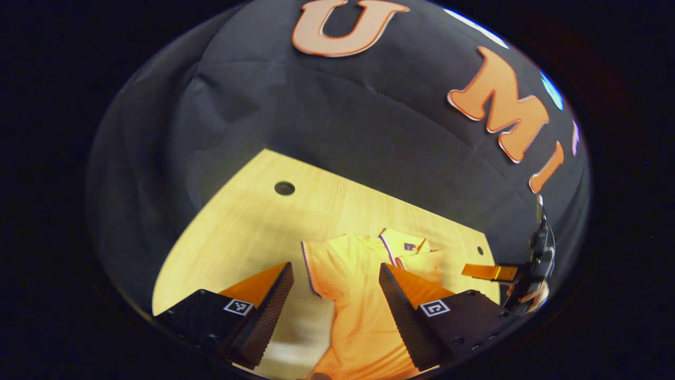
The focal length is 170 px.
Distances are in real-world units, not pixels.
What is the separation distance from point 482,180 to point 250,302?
670 mm

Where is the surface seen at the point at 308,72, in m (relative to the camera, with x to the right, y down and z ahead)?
(-0.074, -0.346, 0.308)

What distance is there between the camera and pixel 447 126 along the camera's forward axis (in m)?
0.341

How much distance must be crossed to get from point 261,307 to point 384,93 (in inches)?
18.11

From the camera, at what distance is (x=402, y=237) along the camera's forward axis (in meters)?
0.433

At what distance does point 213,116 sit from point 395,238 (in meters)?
0.687

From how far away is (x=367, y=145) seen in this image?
17.69 inches

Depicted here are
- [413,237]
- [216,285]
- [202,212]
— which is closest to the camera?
[216,285]

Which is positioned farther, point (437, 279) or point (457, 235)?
point (457, 235)

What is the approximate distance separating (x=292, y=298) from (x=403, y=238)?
13.25 inches

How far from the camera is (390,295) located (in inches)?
4.17

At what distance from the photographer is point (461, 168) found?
42.3cm

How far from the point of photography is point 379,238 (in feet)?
1.334

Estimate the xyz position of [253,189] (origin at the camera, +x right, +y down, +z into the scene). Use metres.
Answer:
(-0.210, -0.016, 0.379)

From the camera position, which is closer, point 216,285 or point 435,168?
point 216,285

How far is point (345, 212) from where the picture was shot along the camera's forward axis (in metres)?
0.444

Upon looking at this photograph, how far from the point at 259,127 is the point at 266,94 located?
0.121 metres

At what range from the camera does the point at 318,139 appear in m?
0.458

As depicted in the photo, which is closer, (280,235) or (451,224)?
(280,235)

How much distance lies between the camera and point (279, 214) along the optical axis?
0.362 m

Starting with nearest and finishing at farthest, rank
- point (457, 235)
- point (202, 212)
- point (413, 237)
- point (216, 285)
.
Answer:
1. point (216, 285)
2. point (202, 212)
3. point (413, 237)
4. point (457, 235)

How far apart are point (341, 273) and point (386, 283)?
0.200 m

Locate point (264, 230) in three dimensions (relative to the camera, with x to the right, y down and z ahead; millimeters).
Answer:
(-152, 82, 316)
